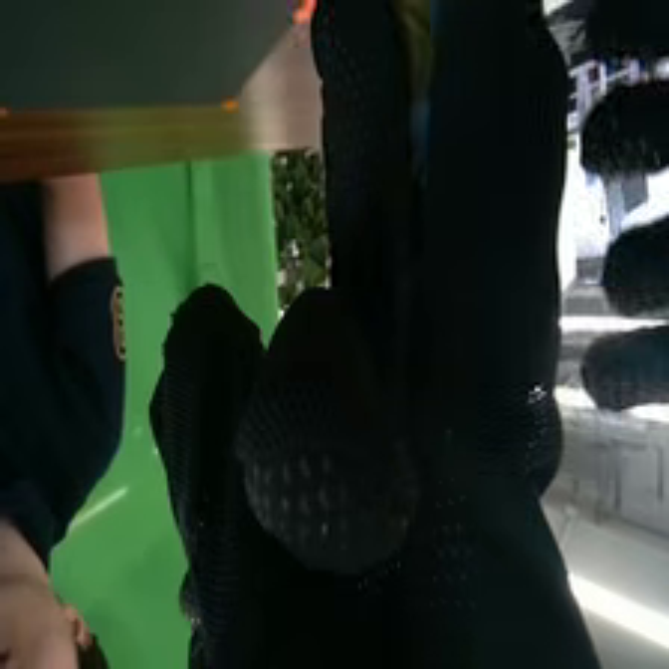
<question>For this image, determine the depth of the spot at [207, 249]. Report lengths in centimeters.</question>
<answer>Close to 110.3 cm.</answer>
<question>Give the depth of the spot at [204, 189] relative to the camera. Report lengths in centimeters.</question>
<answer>It's roughly 108.7 cm from the lens.</answer>
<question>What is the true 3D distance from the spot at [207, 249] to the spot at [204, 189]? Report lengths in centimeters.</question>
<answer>approx 10.8 cm</answer>
